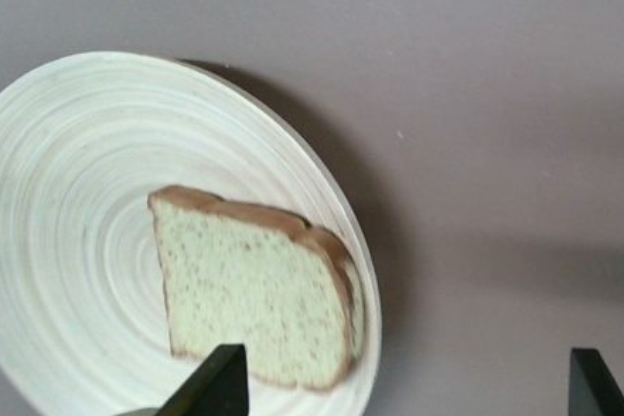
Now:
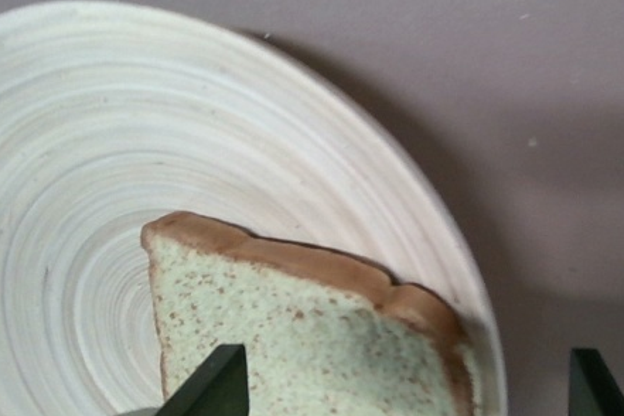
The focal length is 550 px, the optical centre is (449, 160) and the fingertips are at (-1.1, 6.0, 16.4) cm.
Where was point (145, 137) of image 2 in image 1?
[148, 136]
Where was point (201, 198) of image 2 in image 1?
[186, 175]
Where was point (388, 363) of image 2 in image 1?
[301, 274]
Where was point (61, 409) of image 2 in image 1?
[97, 325]
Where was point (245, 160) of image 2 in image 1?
[212, 149]
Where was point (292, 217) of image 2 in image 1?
[244, 186]
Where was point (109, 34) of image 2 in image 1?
[122, 71]
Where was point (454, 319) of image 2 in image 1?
[343, 247]
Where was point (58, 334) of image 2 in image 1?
[94, 272]
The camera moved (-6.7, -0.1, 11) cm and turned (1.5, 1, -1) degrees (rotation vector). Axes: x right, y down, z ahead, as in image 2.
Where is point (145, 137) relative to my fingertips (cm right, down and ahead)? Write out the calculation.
In image 1: (148, 136)
Lens distortion: small
With the camera's turn undone = (148, 136) rotated by (-1.5, -1, 1) degrees = (136, 145)
Parallax in x = 136 - 145 = -9 px, too small to triangulate
Depth by eye ~ 21.9 cm
Right of the camera ~ -12.3 cm
Down from the camera ~ -0.9 cm
Offset = (right, down, depth) - fingertips = (-12.3, -0.9, 21.9) - (-1.1, 6.0, 16.4) = (-11.2, -6.9, 5.5) cm
Would closing now pinch that exact spot? no
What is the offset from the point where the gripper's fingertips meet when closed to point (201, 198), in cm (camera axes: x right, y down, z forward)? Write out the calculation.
In image 1: (186, 175)
Lens distortion: small
With the camera's turn undone = (186, 175) rotated by (-1.5, -1, 1) degrees = (173, 185)
Parallax in x = 173 - 201 = -28 px
Pixels from centre = 173 - 449 = -276 px
Depth = (focal length * move right - pixels from centre * move ahead) / parallax = (550 * (-6.7) - (-276) * 11) / (-28) = (-3685 - (-3036)) / (-28) = -649 / (-28) = 23.2 cm
Right of the camera = (x - centre x) * depth / focal length = (201 - 449) * 23.2 / 550 = -10.5 cm
Down from the camera = (y - centre y) * depth / focal length = (198 - 160) * 23.2 / 550 = 1.6 cm
Offset = (right, down, depth) - fingertips = (-10.5, 1.6, 23.2) - (-1.1, 6.0, 16.4) = (-9.4, -4.4, 6.8) cm
Would closing now pinch that exact spot? no
